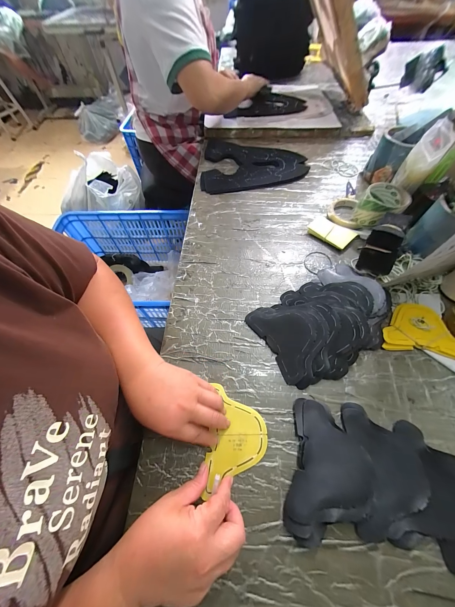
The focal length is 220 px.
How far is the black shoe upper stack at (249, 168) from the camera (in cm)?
63.3
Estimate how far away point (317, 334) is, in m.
0.343
